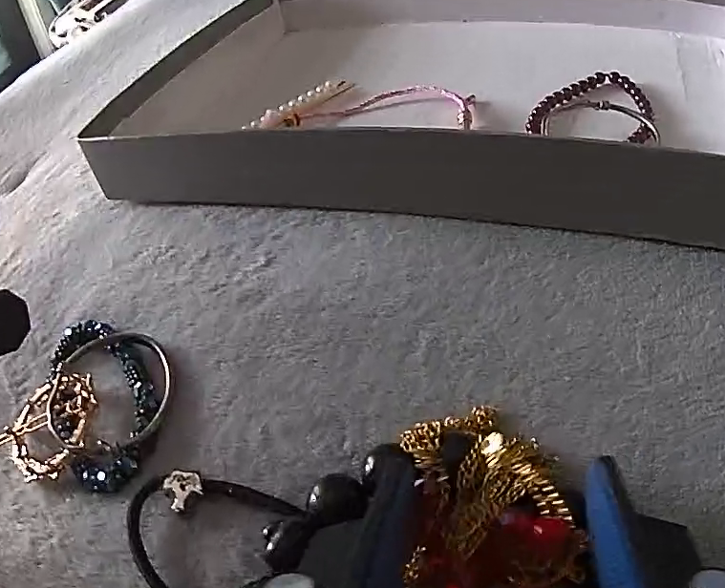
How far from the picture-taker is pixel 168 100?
0.289 metres

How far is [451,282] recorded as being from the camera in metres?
0.176

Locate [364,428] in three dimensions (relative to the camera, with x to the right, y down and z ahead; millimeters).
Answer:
(0, 34, 148)

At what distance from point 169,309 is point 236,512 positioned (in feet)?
0.277

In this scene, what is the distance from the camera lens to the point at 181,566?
0.429 feet

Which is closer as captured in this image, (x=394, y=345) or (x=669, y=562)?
(x=669, y=562)

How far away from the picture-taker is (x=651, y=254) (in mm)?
167

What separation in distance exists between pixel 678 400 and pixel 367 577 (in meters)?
0.096

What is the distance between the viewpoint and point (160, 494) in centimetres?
14.7

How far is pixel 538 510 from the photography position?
0.358 ft

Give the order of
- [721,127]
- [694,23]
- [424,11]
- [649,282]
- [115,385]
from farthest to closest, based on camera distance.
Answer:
[424,11]
[694,23]
[721,127]
[115,385]
[649,282]

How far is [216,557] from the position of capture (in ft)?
0.430

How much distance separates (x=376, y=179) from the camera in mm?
194

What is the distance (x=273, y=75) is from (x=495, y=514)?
27.9 cm

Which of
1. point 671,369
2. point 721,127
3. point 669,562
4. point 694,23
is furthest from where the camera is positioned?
point 694,23

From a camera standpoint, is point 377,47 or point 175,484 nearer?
point 175,484

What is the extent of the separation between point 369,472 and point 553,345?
62 millimetres

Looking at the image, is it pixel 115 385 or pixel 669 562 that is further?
pixel 115 385

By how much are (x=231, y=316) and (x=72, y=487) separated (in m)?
0.075

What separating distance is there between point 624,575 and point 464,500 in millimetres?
44

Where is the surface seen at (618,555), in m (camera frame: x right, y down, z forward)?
(0.039, 0.041, 0.080)

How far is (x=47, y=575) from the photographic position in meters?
0.135

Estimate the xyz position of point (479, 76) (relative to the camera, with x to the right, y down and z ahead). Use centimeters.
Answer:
(5.2, -10.5, 26.6)
